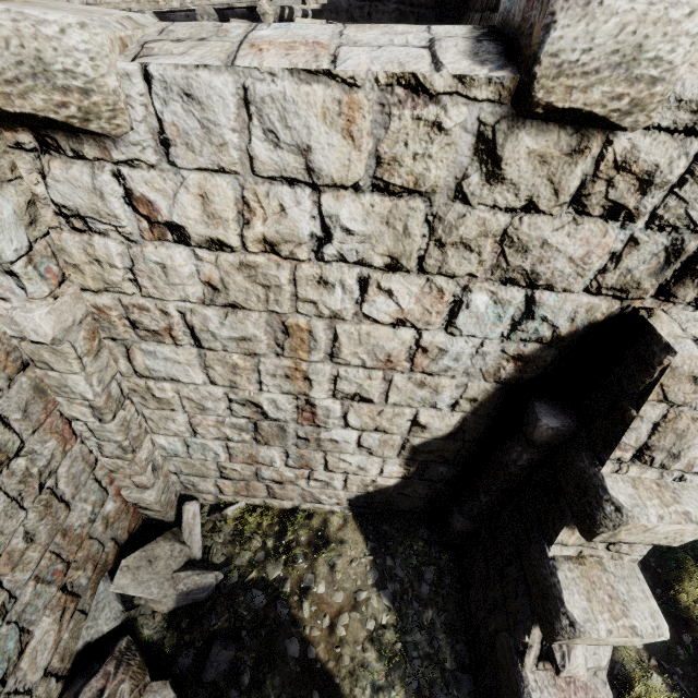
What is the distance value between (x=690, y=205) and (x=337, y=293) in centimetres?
207

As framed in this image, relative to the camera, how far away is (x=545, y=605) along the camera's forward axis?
2.90m

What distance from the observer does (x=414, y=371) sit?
2949mm

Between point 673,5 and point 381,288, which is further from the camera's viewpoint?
point 381,288

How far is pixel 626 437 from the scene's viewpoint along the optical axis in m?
2.37

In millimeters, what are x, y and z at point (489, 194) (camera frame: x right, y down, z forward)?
(779, -858, 1939)

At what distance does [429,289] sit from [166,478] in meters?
4.02

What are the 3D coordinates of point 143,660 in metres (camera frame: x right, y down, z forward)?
(-2.16, 3.27, 3.67)

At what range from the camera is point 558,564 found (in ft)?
9.55

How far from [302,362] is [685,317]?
8.97ft

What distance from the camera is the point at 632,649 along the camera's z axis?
421cm

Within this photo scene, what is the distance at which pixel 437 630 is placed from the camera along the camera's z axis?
4.27 metres

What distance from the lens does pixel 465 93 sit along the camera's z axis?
1633mm

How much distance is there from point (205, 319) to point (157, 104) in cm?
137

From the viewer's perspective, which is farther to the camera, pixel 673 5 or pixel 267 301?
pixel 267 301

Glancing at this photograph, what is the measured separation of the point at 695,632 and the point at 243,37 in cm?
747

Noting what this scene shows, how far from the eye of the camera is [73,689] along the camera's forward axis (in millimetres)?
3240

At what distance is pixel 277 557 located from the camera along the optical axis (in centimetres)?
468

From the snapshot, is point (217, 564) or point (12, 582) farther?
point (217, 564)

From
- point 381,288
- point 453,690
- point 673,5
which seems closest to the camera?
point 673,5

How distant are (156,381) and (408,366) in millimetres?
2301

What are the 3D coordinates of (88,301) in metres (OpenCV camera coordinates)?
(-1.95, -0.36, 2.62)

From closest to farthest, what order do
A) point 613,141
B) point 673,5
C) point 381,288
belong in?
1. point 673,5
2. point 613,141
3. point 381,288
